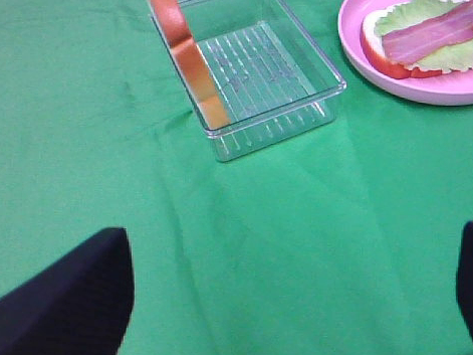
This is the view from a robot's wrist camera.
<question>Is it false that the bacon sits right of the photo's centre?</question>
<answer>no</answer>
<question>Suppose the image is cut in two down the middle and only the left piece is saved. Is the lettuce in the saved piece?</question>
<answer>no</answer>
<question>Would pushing the bacon toward the gripper mean moving it leftward in the camera's view?</question>
<answer>yes</answer>
<question>Is nudging the lettuce to the left in the camera frame the way to close the gap between it and the gripper?</question>
<answer>yes</answer>
